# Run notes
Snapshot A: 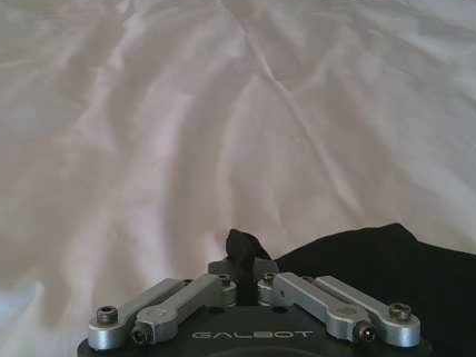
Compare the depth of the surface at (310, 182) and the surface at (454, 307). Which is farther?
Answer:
the surface at (310, 182)
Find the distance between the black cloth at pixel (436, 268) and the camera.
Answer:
~264 millimeters
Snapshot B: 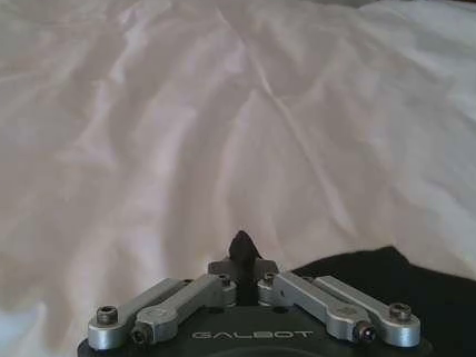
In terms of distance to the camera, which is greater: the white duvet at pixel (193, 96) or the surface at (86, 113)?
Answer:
the white duvet at pixel (193, 96)
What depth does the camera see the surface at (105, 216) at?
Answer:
~299 millimeters
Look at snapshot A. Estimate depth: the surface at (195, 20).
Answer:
~710 millimeters
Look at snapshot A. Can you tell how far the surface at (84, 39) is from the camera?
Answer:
~567 millimeters
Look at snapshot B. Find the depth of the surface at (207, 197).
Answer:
~330 millimeters
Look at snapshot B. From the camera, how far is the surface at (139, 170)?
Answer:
~353 millimeters
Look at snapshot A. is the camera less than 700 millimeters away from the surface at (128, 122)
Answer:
yes
